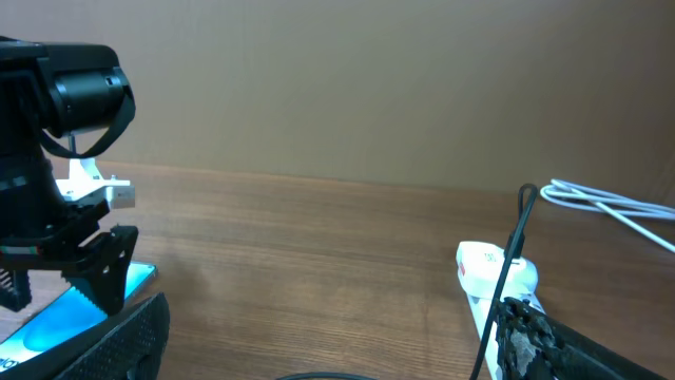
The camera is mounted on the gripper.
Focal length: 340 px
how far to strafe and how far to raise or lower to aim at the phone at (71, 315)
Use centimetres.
Aligning the claw with the phone at (71, 315) in the gripper frame takes 25.0cm left and 17.0cm down.
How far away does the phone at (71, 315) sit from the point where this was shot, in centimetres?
The phone at (71, 315) has a depth from the camera of 32.1cm.
